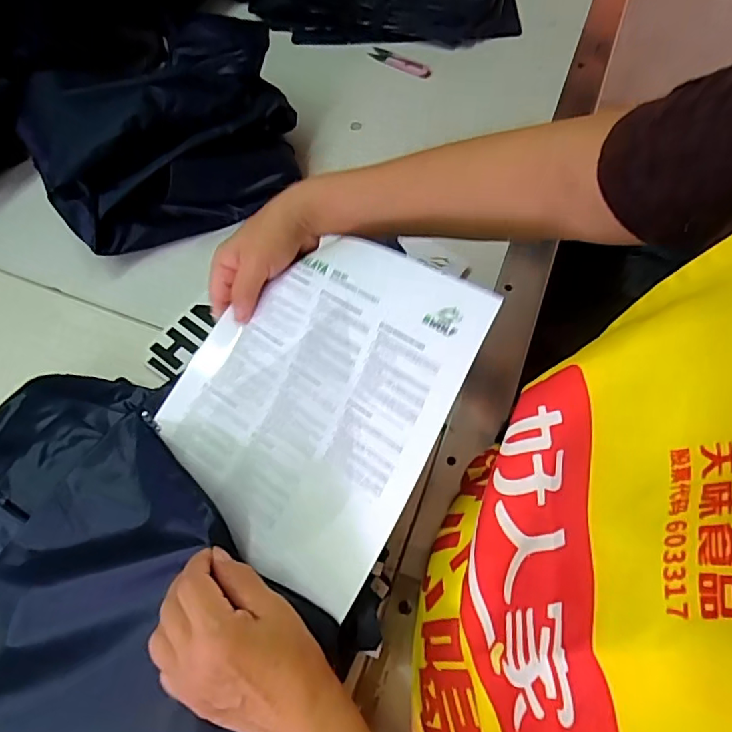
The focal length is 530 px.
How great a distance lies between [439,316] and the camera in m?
0.33

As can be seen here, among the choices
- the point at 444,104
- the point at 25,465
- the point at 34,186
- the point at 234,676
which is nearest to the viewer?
the point at 234,676

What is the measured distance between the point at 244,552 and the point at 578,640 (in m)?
0.25

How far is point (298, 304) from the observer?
1.302 feet

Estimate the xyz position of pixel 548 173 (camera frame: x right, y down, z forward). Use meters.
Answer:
(0.120, -0.127, 0.344)

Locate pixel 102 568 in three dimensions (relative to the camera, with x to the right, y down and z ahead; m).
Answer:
(-0.191, 0.146, 0.385)

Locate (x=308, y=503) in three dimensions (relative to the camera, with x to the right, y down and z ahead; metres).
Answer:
(-0.041, 0.096, 0.375)

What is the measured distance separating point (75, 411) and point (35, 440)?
38 mm

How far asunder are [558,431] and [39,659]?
38.2 cm

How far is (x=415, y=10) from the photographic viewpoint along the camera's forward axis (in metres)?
0.73

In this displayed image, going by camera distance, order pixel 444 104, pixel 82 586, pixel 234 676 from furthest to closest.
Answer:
pixel 444 104 > pixel 82 586 > pixel 234 676

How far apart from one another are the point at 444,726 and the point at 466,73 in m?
0.75

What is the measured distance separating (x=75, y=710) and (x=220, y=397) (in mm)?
224

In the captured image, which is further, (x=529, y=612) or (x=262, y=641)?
(x=262, y=641)

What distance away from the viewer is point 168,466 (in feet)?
1.29

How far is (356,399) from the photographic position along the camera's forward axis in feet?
1.20

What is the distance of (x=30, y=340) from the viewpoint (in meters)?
0.55

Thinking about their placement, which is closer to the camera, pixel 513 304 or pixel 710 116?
pixel 710 116

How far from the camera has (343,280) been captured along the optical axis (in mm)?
374

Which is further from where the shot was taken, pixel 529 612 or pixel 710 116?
pixel 710 116

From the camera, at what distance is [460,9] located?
74.1 centimetres

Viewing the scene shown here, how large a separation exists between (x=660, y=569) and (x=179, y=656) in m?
0.27

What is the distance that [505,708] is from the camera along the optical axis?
0.720ft
